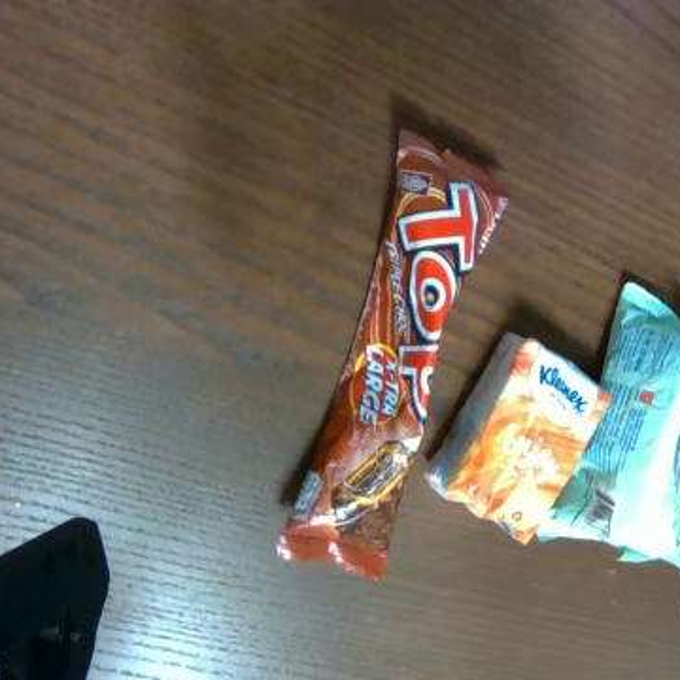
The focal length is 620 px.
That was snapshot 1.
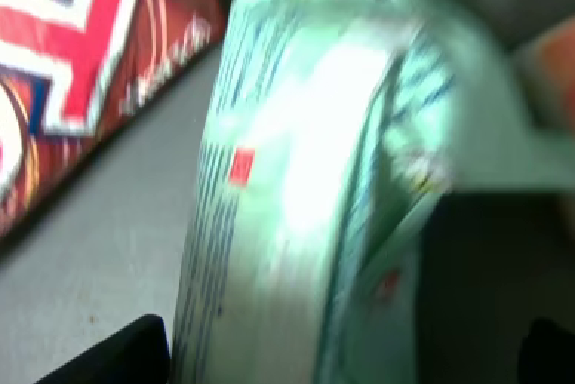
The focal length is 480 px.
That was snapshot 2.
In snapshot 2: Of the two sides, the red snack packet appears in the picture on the left.
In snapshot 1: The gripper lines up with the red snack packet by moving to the right.
